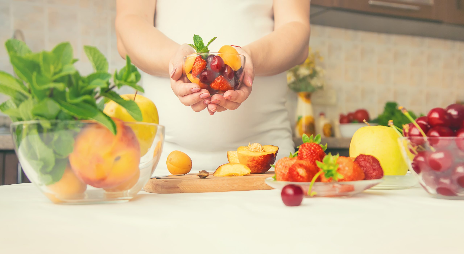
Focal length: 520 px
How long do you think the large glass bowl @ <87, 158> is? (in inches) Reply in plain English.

A ruler laid along the large glass bowl @ <87, 158> would read about 7 inches.

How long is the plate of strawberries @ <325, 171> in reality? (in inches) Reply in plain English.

The true length of the plate of strawberries @ <325, 171>, not its pixel size, is 6 inches.

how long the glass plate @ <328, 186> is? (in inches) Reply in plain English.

From one end to the other, the glass plate @ <328, 186> is roughly 6 inches.

